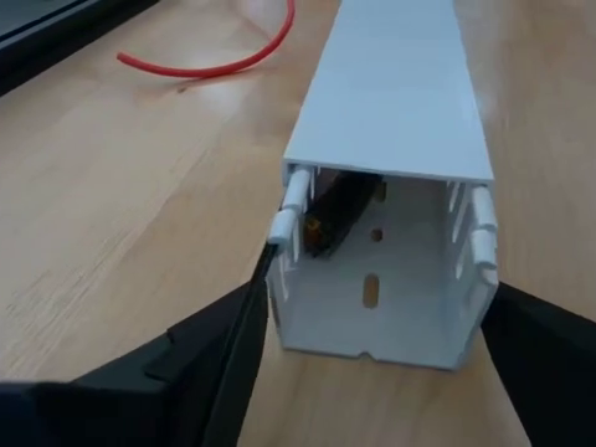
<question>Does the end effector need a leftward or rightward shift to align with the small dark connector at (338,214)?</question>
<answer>Left</answer>
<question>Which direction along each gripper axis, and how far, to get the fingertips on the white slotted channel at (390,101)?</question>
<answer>Right: 4 mm, then up: 50 mm, then forward: 25 mm</answer>
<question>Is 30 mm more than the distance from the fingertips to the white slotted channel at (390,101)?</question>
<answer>No</answer>
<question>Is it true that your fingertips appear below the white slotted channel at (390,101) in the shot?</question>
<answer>Yes</answer>
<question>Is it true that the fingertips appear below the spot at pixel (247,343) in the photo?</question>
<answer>No</answer>
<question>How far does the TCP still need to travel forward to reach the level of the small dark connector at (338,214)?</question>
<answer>30 mm</answer>
